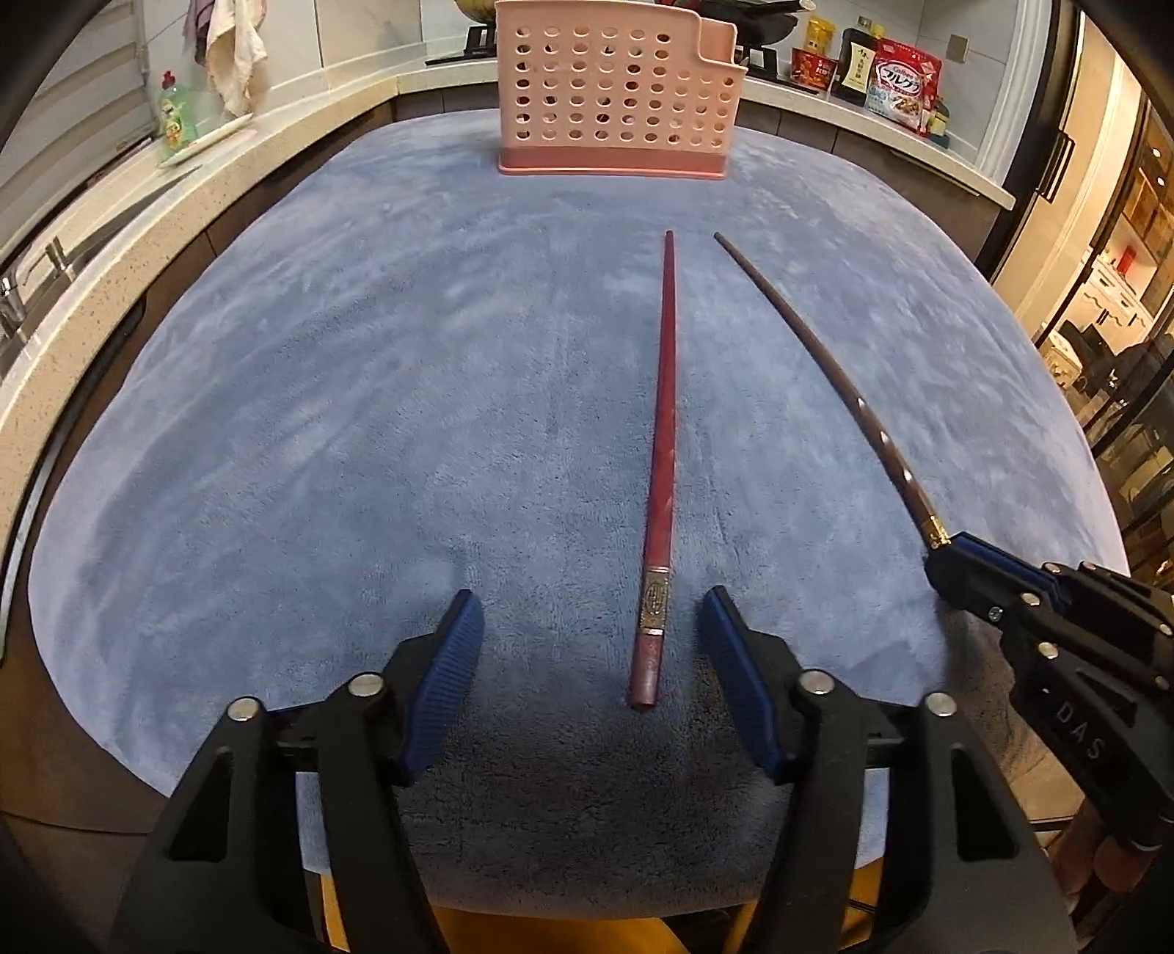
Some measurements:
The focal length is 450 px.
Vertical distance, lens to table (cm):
12.4
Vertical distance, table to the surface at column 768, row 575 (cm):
0.0
